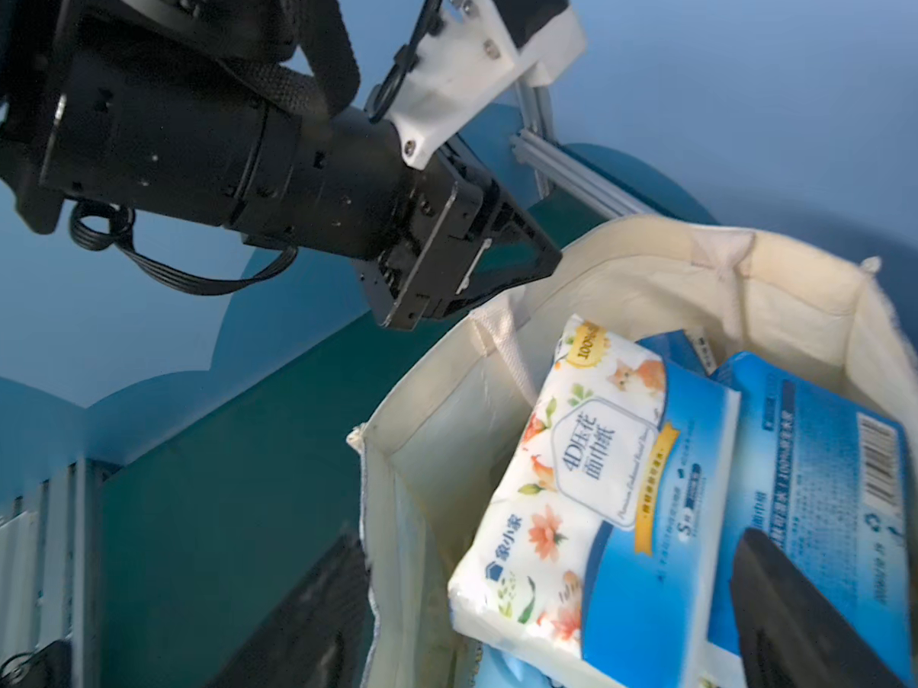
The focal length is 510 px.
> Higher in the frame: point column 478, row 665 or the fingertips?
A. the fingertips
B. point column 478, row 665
A
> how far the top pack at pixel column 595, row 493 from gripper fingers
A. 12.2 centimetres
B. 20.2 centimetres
A
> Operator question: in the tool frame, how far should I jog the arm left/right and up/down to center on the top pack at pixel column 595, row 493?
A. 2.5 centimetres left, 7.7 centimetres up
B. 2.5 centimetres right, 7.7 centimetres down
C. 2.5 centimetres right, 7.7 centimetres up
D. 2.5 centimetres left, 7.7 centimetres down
B
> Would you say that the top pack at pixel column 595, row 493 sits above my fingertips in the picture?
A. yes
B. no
A
